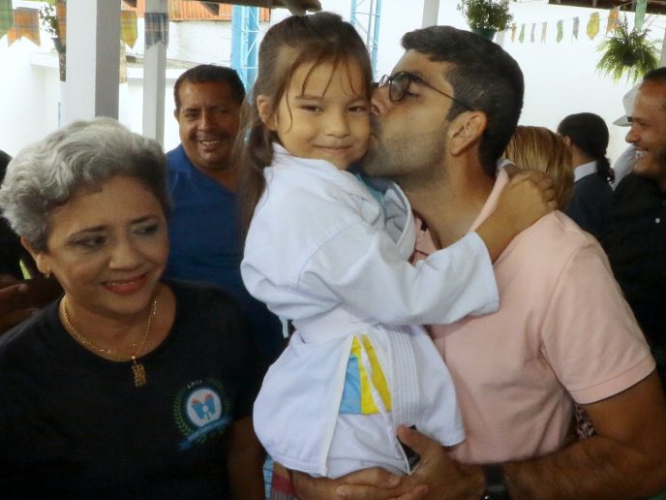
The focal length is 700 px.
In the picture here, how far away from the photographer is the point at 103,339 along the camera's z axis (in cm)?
171

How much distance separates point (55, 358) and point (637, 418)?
1.29 meters

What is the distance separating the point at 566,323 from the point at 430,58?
29.7 inches

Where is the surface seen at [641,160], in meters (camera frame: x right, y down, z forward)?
(1.52, -0.44, 3.50)

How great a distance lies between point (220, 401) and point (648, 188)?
2.58 meters

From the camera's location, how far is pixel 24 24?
5.83 meters

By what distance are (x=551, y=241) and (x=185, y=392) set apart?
924 millimetres

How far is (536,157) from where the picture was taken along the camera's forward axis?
2506 millimetres

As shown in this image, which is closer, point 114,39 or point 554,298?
point 554,298

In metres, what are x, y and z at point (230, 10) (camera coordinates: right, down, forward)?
(-2.69, -6.30, 18.47)

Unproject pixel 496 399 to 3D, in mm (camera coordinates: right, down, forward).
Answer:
(357, 328, 1542)

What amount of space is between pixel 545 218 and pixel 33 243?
120 centimetres

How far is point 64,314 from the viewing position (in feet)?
5.63

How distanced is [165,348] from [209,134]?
1.72m

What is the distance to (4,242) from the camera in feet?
7.77

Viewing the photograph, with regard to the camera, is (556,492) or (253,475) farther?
(253,475)

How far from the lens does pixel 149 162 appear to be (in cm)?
176

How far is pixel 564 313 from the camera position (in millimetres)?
1440

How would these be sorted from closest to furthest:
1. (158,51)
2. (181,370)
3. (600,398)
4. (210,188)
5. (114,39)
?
(600,398) < (181,370) < (114,39) < (210,188) < (158,51)

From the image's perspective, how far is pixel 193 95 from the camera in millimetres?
3395

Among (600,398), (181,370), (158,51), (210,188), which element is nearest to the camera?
(600,398)

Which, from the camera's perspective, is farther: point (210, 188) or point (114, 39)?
point (210, 188)

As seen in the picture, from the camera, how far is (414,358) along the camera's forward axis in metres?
1.53
